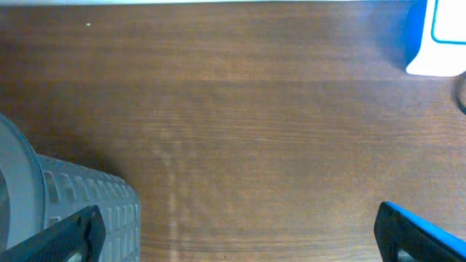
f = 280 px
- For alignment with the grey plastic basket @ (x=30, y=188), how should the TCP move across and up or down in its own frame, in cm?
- 13.0 centimeters to the left; 3.9 centimeters down.
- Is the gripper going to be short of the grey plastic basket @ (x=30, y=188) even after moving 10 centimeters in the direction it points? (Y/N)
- N.
